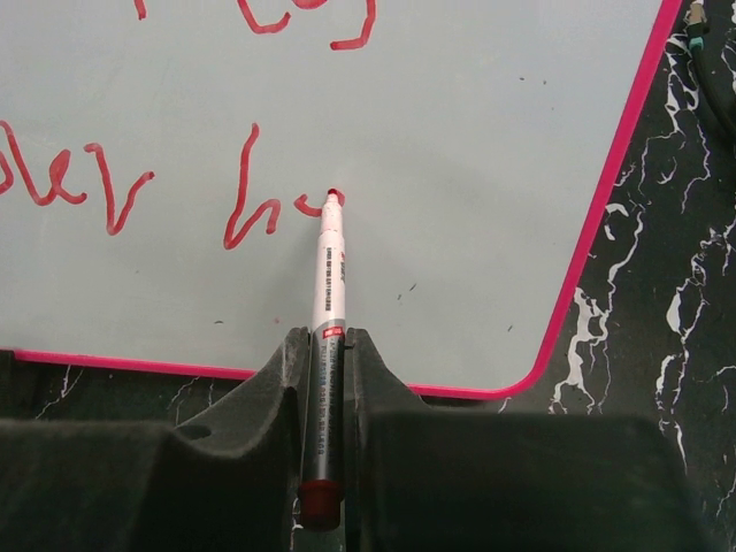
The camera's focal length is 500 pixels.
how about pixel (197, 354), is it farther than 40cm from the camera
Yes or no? No
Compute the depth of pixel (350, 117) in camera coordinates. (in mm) 190
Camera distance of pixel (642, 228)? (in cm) 33.6
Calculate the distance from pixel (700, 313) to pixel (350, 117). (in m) 0.265
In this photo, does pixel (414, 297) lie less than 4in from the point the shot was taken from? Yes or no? No
